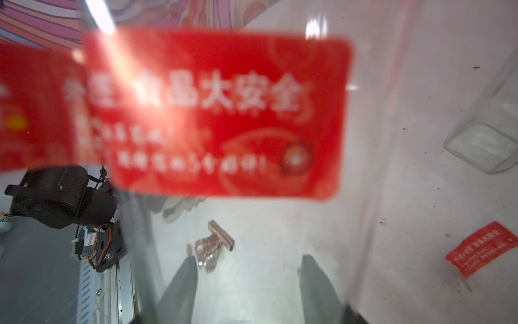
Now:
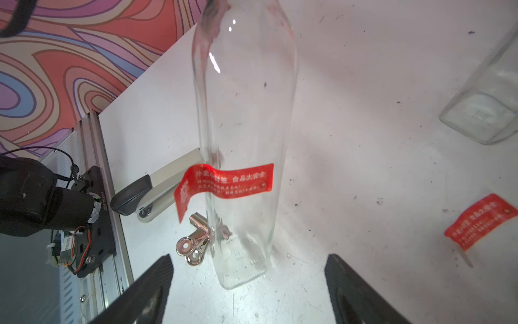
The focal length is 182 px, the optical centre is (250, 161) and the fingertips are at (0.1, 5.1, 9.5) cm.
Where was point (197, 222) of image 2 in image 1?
[213, 228]
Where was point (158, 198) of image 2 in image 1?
[179, 202]
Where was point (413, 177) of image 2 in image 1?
[417, 200]
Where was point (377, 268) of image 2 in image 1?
[378, 287]
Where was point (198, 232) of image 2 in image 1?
[212, 237]
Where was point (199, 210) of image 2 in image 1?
[215, 217]
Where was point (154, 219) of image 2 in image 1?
[175, 220]
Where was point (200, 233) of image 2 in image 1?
[215, 238]
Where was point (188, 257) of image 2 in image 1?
[204, 261]
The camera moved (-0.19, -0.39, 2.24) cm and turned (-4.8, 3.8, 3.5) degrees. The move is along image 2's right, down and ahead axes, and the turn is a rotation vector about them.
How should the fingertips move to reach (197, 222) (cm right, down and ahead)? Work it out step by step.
Match in image 1: (213, 228)
Lens distortion: small
Corrected for the turn = (213, 228) rotated by (4.8, -3.8, -3.5) degrees = (205, 214)
Shift in x = 205 - 197 = 8 px, too small to triangulate
Depth by eye ~ 25.9 cm
Right of the camera ~ -7.4 cm
Down from the camera ~ 8.0 cm
Offset = (right, down, depth) - fingertips = (-7.4, 8.0, 25.9) - (0.1, 5.1, 9.5) = (-7.5, 2.9, 16.4) cm
Is that point where the fingertips would close? no
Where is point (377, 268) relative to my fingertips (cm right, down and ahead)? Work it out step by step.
Match in image 1: (378, 287)
Lens distortion: small
Corrected for the turn = (378, 287) rotated by (4.8, -3.8, -3.5) degrees = (361, 254)
Shift in x = 361 - 377 = -16 px
Pixels from centre = 361 - 250 = 111 px
Depth = (focal length * move right - pixels from centre * move ahead) / shift = (182 * (-0.19) - 111 * 2.24) / (-16) = (-34.58 - 248.64) / (-16) = -283.22 / (-16) = 17.7 cm
Right of the camera ~ 12.5 cm
Down from the camera ~ 9.7 cm
Offset = (right, down, depth) - fingertips = (12.5, 9.7, 17.7) - (0.1, 5.1, 9.5) = (12.4, 4.6, 8.2) cm
Is that point where the fingertips would close? no
